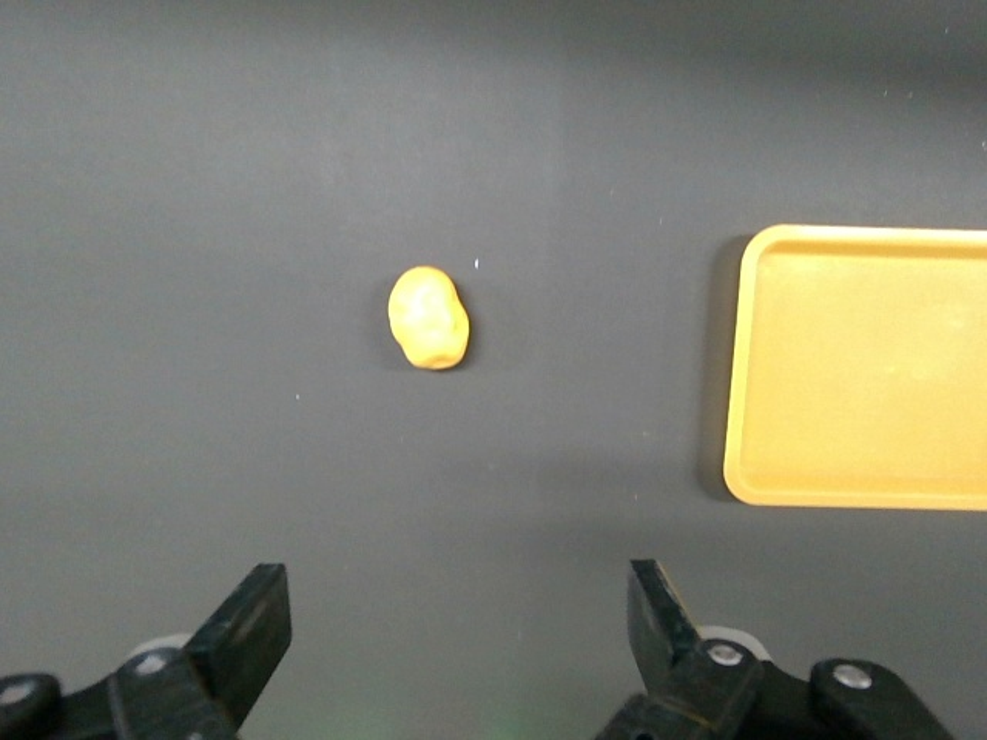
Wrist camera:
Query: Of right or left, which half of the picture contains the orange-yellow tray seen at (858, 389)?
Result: Right.
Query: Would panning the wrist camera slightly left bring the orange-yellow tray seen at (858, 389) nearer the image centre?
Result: No.
